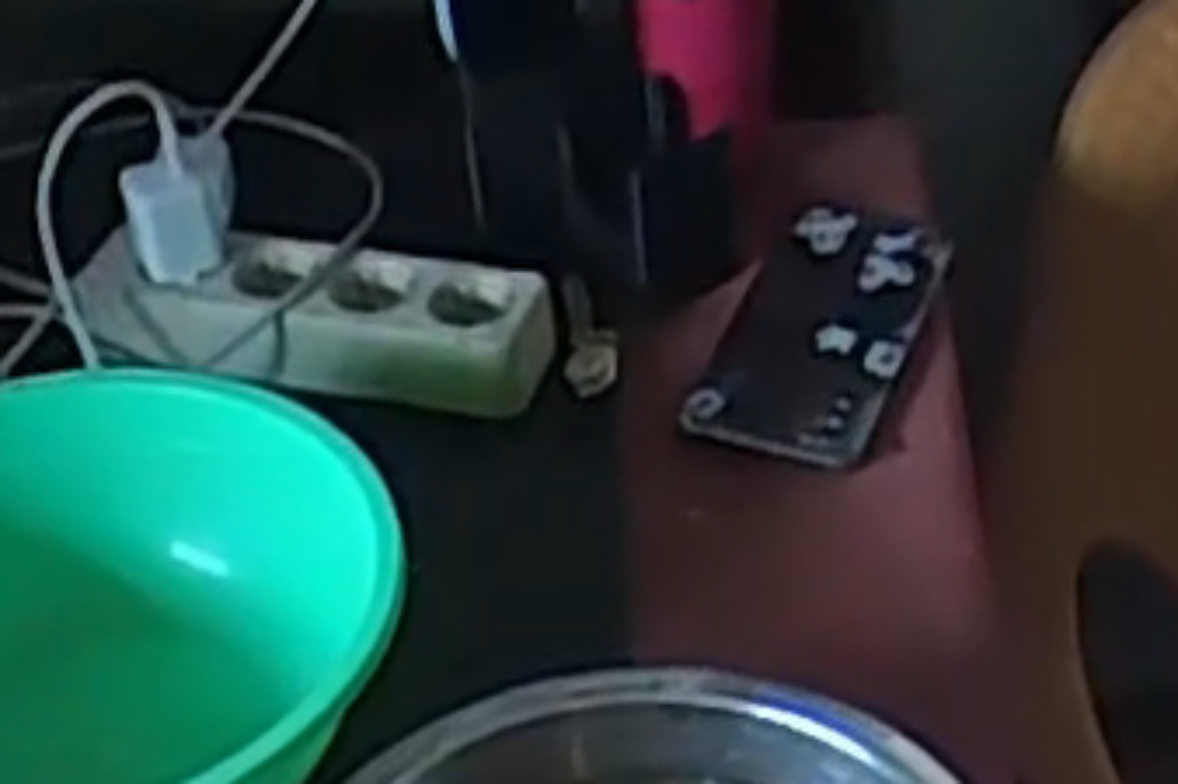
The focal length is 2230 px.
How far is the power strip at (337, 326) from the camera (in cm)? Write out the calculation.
Edge pixels: (73, 283), (557, 351)
True span parallel to the image plane: about 20.8 cm
Span in pixels = sqrt((557 - 73)^2 + (351 - 283)^2) = 489 px
Depth = focal length * true span / span in pixels = 2230 * 20.8 / 489 = 94.9 cm
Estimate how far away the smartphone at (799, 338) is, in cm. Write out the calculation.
Edge pixels: (870, 212), (766, 457)
True span parallel to the image plane: about 11.5 cm
Span in pixels = sqrt((870 - 766)^2 + (457 - 212)^2) = 266 px
Depth = focal length * true span / span in pixels = 2230 * 11.5 / 266 = 96.4 cm
